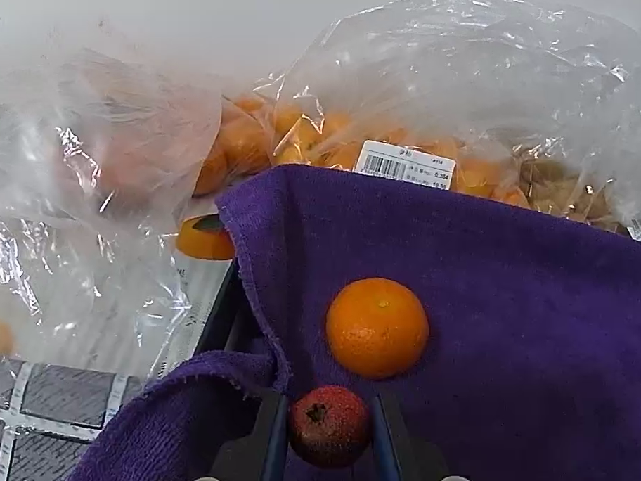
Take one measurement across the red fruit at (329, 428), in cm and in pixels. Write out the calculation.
Real size ≈ 2.3 cm
Edges: (329, 385), (329, 468)
Size in the image = 468 − 385 = 83 px
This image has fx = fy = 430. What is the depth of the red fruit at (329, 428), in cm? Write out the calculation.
Depth = focal length × real size ÷ size in the image = 430 × 2.3 ÷ 83 = 11.9 cm
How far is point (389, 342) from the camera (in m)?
0.155
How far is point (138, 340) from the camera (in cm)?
16.0
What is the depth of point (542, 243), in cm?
21.7
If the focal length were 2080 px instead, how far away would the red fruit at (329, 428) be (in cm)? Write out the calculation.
Depth = focal length × real size ÷ size in the image = 2080 × 2.3 ÷ 83 = 57.6 cm
